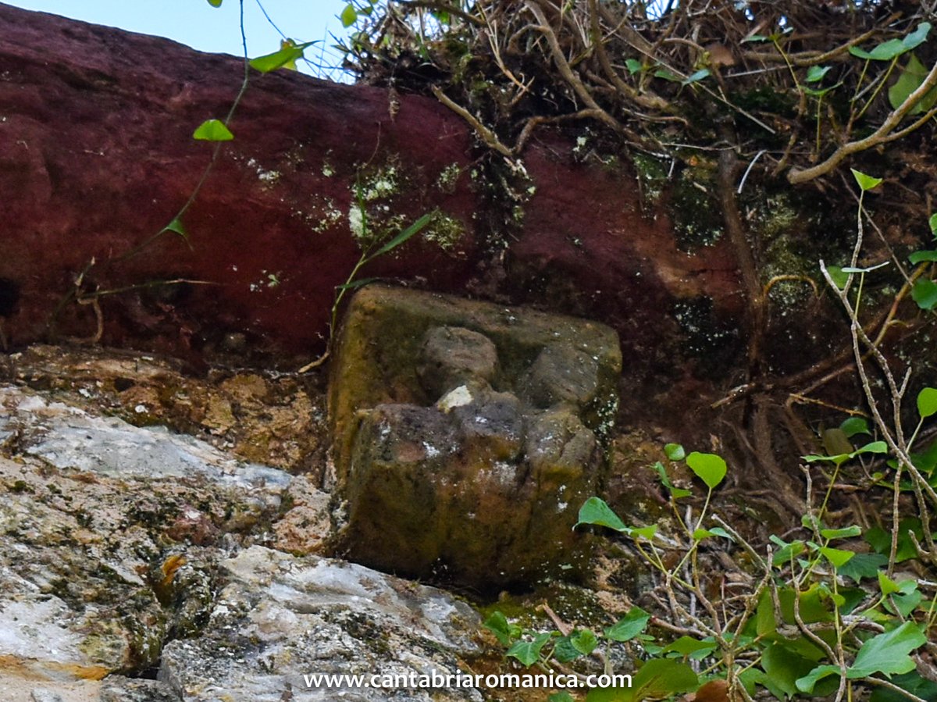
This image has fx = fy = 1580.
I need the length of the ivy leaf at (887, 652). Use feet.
0.2 ft
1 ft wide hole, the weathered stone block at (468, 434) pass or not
yes
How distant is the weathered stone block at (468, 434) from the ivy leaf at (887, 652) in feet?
1.3 ft
